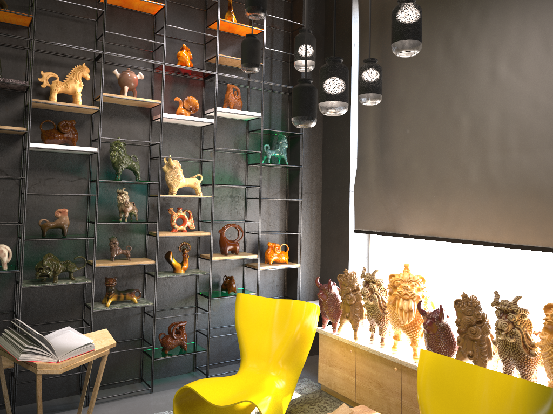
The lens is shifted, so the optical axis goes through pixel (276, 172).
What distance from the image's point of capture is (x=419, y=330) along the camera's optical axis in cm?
323

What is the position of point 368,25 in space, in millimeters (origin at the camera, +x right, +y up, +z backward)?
(886, 1424, -4623)

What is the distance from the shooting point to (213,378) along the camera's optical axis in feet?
10.4

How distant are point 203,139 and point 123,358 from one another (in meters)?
2.05

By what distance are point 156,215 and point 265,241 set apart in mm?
1188

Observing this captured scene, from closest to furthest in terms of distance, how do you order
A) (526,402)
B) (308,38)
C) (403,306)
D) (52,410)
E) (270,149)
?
(526,402)
(308,38)
(403,306)
(52,410)
(270,149)

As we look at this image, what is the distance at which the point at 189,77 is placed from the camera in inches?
176

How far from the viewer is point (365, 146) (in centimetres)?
457

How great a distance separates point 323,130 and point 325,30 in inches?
43.0

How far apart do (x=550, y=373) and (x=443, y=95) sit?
7.15 feet

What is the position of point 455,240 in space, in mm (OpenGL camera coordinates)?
(1384, -529, -3694)

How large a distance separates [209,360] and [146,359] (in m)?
0.62

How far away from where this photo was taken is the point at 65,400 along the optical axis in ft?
12.3

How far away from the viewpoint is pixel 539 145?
320 centimetres

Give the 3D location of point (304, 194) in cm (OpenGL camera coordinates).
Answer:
(29, -23, -495)

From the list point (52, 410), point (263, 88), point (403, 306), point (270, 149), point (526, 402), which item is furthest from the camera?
point (270, 149)

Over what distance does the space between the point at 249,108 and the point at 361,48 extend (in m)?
1.25

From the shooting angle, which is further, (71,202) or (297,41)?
(71,202)

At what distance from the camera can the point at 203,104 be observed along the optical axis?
454 centimetres

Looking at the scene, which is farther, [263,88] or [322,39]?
[322,39]

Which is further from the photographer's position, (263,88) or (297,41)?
(263,88)

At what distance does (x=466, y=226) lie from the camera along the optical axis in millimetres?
3618

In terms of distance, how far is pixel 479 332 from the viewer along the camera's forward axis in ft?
9.16
